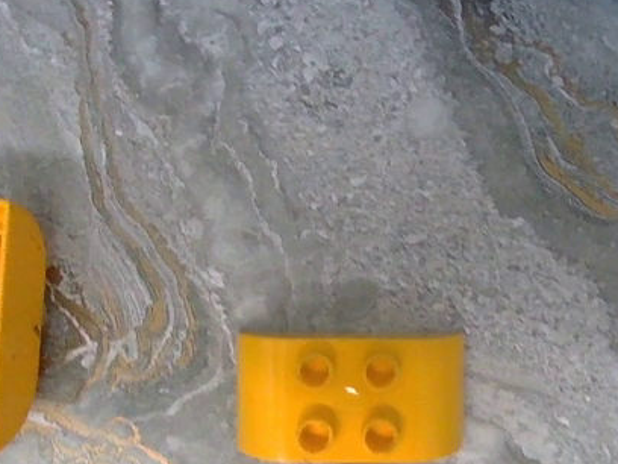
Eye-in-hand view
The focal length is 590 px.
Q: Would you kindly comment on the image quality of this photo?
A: The photo is evenly lit but a little soft, with some loss of fine detail.
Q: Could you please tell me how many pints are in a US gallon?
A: Eight pints
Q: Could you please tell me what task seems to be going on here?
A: Possibly picking up a toy brick
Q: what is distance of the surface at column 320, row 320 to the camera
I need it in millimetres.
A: I'd estimate 167 mm.
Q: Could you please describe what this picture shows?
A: A yellow-orange toy brick with four studs lies on a grey, marble-patterned surface, with part of another yellow-orange object at the left edge.
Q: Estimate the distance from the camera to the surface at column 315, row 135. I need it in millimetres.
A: It's roughly 171 mm from the lens.
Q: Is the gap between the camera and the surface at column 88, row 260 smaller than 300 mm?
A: yes
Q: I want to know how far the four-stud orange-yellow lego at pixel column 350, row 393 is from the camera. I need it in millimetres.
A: Close to 145 mm.
